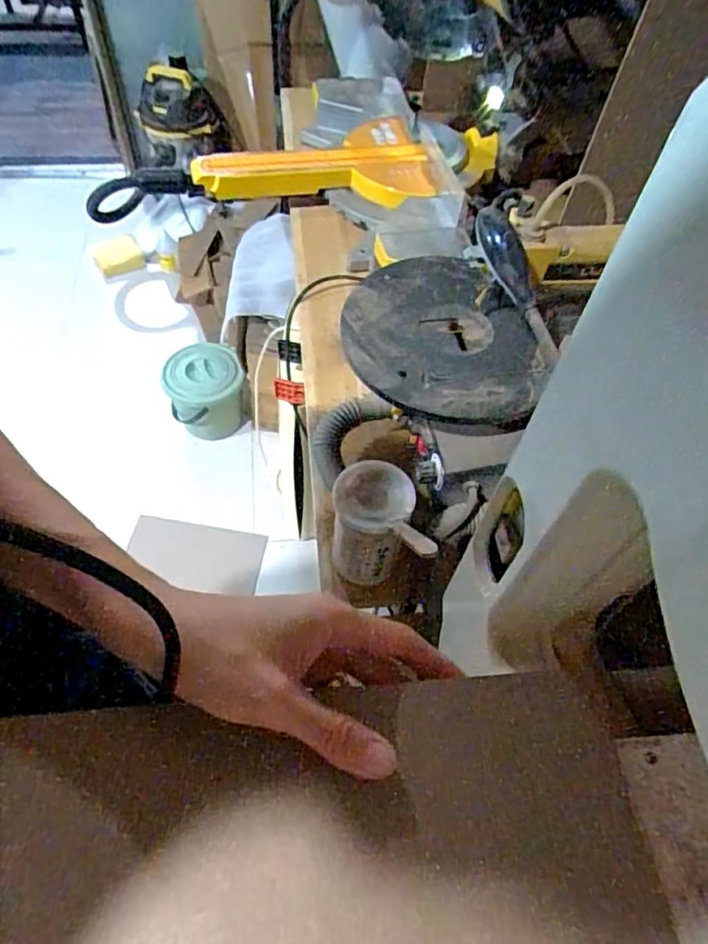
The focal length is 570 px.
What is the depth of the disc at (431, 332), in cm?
59.1
